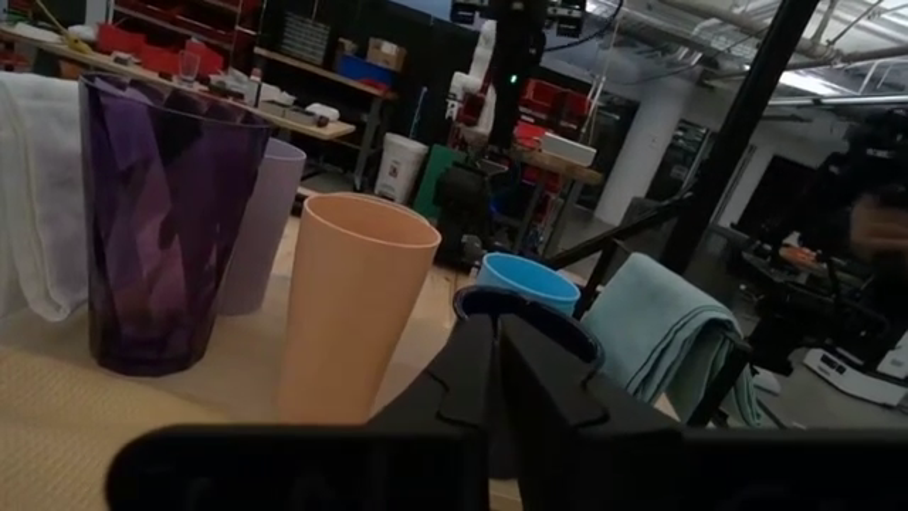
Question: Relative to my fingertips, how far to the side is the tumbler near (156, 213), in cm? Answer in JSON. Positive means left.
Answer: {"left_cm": 17.1}

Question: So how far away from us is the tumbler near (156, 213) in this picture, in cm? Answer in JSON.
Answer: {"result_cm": 24.3}

